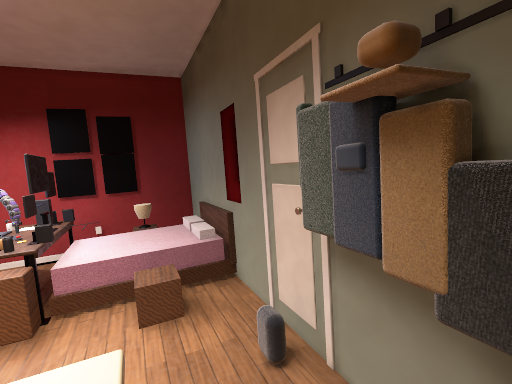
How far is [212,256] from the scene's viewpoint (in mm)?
3385

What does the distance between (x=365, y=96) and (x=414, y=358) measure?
1.19 meters

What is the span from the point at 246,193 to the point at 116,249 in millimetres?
1739

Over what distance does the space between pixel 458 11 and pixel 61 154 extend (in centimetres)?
547.6

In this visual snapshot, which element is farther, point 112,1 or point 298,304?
point 112,1

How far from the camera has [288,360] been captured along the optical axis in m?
1.94

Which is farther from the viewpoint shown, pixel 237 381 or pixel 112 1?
pixel 112 1

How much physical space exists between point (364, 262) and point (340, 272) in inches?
8.99

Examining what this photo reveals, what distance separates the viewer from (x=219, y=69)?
328.5 cm

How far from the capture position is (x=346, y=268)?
1616 millimetres

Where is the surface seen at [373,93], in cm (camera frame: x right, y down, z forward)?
(43.9, -36.8, 102.5)

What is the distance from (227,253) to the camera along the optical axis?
3494mm

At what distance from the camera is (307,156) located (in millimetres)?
1515

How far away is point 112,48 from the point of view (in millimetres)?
3959

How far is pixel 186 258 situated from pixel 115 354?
2649mm

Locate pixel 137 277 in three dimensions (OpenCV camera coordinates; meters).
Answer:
(-1.152, 0.831, 2.665)

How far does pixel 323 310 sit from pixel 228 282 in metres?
1.67

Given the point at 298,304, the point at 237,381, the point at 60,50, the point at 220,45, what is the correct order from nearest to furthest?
the point at 237,381 < the point at 298,304 < the point at 220,45 < the point at 60,50

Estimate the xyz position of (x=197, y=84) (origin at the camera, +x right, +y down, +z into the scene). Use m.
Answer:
(-0.916, -1.683, 4.292)

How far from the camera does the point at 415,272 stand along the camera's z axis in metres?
0.98

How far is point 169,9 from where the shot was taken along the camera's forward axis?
310.2 centimetres

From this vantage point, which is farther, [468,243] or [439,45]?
[439,45]

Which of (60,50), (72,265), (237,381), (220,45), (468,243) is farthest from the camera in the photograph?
(60,50)
